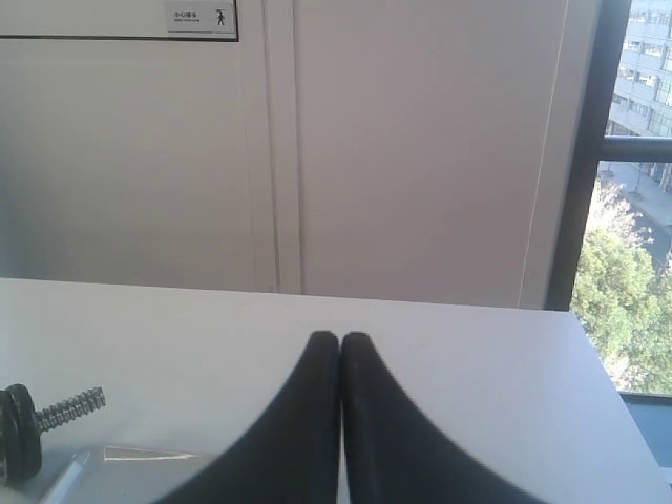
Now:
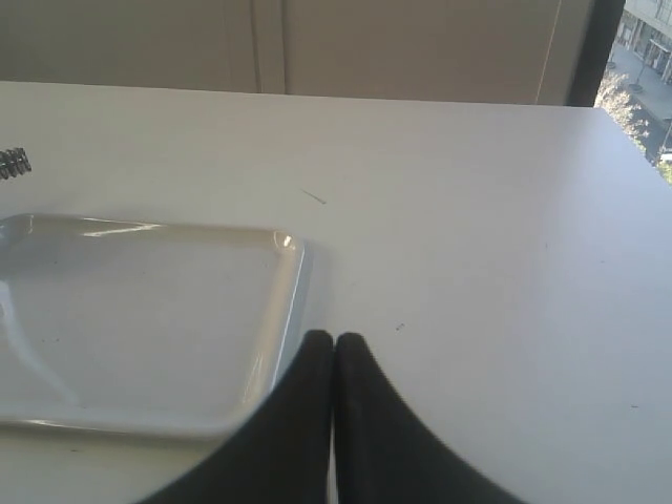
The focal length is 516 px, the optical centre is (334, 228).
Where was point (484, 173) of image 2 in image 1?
[467, 396]
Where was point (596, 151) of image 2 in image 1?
[560, 375]
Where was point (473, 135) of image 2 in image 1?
[458, 351]
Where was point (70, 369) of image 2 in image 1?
out of view
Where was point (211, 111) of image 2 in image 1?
[241, 313]
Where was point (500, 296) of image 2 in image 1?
out of view
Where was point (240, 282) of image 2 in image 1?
out of view
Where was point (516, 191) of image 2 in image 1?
[492, 418]
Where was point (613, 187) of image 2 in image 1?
[572, 418]
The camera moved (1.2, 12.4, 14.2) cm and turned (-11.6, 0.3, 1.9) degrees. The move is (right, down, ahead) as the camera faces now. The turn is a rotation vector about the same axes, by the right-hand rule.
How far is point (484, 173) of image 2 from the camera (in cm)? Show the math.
Same point in image 1: (467, 396)
Lens distortion: small
With the camera's turn undone = (467, 396) rotated by (11.6, -0.3, -1.9) degrees = (462, 282)
Parallax in y = 282 - 173 = 109 px
Pixels from centre = 282 - 228 = 54 px
Depth = (focal length × move down - pixels from centre × move ahead) / parallax = (516 × 12.4 - 54 × 14.2) / 109 = (6398.4 - 766.8) / 109 = 5631.6 / 109 = 51.7 cm
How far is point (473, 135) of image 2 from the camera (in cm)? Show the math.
Same point in image 1: (458, 351)
Lens distortion: small
With the camera's turn undone = (458, 351) rotated by (11.6, -0.3, -1.9) degrees = (454, 240)
Parallax in y = 240 - 135 = 105 px
Pixels from centre = 240 - 228 = 12 px
Depth = (focal length × move down - pixels from centre × move ahead) / parallax = (516 × 12.4 - 12 × 14.2) / 105 = (6398.4 - 170.4) / 105 = 6228 / 105 = 59.3 cm
